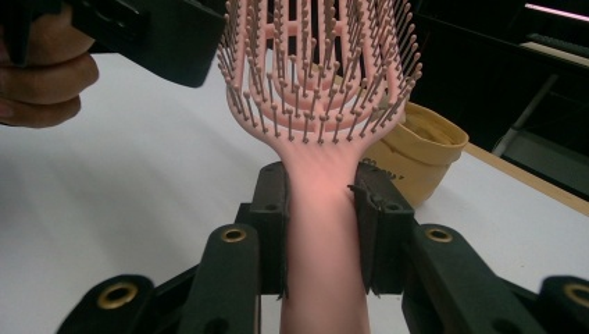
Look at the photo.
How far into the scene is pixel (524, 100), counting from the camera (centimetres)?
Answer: 137.0 centimetres
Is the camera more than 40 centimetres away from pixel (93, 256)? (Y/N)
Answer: N
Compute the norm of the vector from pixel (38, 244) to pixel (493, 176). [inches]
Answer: 17.4 inches
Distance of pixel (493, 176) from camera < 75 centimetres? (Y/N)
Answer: Y
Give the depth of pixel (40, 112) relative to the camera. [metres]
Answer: 0.165 metres
